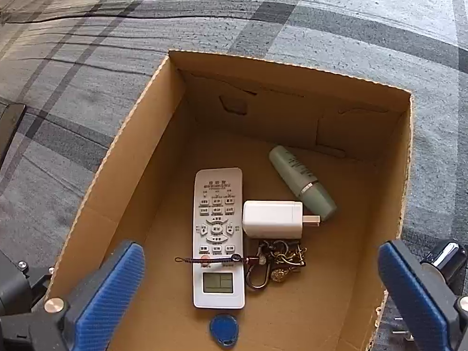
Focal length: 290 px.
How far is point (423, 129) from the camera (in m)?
0.304
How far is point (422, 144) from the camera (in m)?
0.297
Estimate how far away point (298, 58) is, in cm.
37.0
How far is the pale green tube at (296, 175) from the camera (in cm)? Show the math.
Real span ≈ 8.9 cm
Endpoints: (273, 148), (331, 216)
Apparent span = √((331 - 273)² + (216 - 148)²) = 89 px
Distance from the camera = focal length × real span / apparent span = 290 × 8.9 / 89 = 29.0 cm
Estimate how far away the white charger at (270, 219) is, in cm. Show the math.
Real span ≈ 6.5 cm
Endpoints: (242, 219), (317, 220)
Apparent span = √((317 - 242)² + (220 - 219)²) = 75 px
Distance from the camera = focal length × real span / apparent span = 290 × 6.5 / 75 = 25.1 cm
